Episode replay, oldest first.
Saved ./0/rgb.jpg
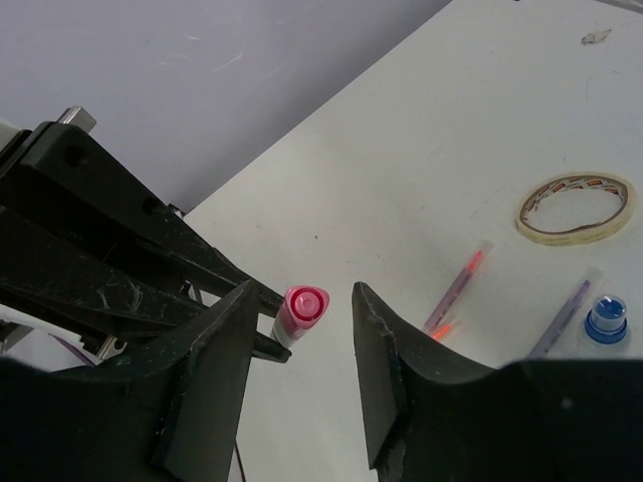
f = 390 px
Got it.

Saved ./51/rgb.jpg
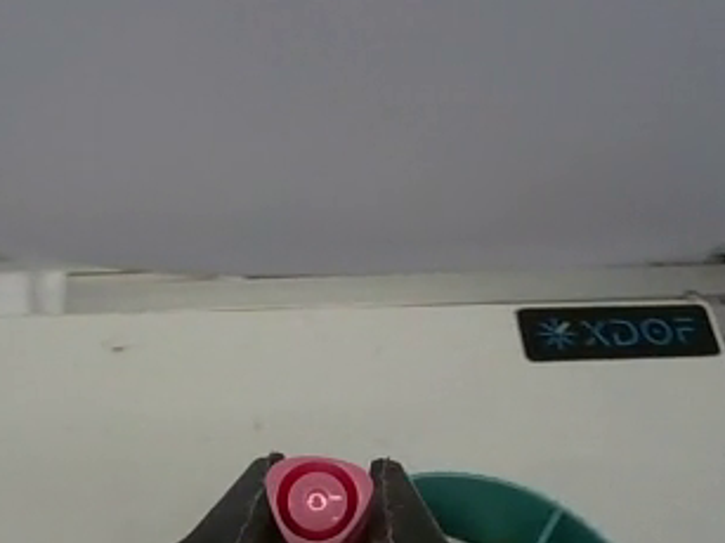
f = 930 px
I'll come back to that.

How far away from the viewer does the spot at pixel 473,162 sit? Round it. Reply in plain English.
Roughly 19 inches from the viewpoint.
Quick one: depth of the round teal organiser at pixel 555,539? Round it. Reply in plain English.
Estimated at 13 inches.
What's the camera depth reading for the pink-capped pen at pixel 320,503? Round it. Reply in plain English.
Approximately 5 inches.
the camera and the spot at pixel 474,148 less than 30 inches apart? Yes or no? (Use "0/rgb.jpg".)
yes
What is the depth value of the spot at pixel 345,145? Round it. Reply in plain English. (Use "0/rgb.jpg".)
I'd say 25 inches.
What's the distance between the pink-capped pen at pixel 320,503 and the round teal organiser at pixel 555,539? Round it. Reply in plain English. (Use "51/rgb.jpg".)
That's roughly 9 inches.
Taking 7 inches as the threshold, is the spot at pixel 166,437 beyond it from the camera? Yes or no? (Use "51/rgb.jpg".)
yes
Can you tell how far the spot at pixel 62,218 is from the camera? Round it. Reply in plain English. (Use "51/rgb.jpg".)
I'd estimate 19 inches.
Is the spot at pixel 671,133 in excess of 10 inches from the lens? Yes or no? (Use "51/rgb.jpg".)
yes
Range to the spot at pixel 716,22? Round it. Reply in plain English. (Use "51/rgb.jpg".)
I'd estimate 17 inches.
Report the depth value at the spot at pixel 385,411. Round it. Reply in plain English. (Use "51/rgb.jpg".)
18 inches, roughly.
